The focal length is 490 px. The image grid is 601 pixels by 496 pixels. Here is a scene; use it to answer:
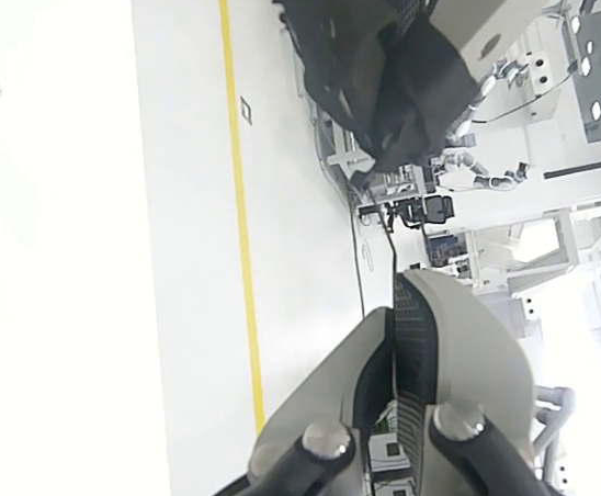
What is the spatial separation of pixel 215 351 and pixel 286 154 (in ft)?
5.827

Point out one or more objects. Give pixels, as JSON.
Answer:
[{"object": "zip tie", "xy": [397, 255]}]

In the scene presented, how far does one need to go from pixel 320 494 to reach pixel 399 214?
18.615 feet

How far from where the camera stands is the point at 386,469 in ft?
10.294

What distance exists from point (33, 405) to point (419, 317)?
401 mm

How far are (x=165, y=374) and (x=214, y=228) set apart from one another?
30.48 inches

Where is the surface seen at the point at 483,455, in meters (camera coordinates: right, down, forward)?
(0.031, 0.035, 0.074)

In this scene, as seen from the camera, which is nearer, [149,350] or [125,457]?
[125,457]

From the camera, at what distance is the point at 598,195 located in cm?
546.8

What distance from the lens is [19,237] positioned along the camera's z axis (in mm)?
445

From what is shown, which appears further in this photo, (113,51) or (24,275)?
(113,51)

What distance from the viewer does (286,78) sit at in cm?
377.2

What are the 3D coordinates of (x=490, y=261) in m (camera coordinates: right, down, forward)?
(2.587, 0.210, 6.210)

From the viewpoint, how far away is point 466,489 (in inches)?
2.94

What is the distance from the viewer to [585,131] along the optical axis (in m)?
5.606

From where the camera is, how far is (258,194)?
2853mm

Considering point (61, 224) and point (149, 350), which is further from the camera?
point (149, 350)

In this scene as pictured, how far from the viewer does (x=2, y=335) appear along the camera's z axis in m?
0.408
